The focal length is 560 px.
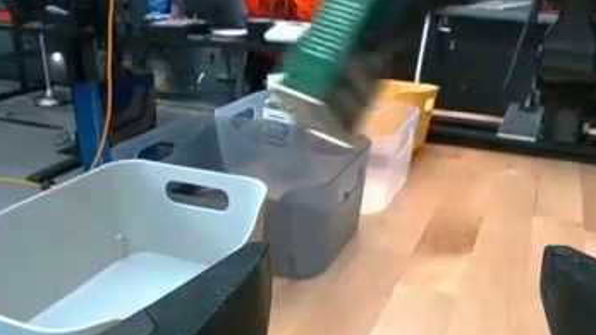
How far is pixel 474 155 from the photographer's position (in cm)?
69.9

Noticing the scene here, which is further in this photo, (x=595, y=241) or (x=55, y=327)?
(x=595, y=241)

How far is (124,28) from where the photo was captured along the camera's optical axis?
8.029 feet

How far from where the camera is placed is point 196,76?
3.723 metres

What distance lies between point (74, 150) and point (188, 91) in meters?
0.891

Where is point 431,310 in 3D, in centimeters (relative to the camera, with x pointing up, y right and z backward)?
(-10.3, 9.7, -39.5)

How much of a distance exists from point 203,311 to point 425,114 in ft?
2.086

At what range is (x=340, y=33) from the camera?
273mm

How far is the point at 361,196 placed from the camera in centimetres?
50.2

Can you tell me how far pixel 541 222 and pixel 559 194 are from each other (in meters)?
0.080

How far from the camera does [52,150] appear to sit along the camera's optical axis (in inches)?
126.24

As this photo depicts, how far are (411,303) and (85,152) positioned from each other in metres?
2.702

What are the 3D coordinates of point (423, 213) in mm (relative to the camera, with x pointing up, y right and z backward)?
(-46, 125, -543)

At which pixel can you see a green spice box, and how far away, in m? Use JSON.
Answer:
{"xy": [335, 28], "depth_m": 0.275}

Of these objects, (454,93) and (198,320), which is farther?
(454,93)

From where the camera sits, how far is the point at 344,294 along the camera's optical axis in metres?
0.414

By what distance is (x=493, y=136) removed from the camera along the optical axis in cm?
71.7

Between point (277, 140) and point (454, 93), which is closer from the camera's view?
point (277, 140)
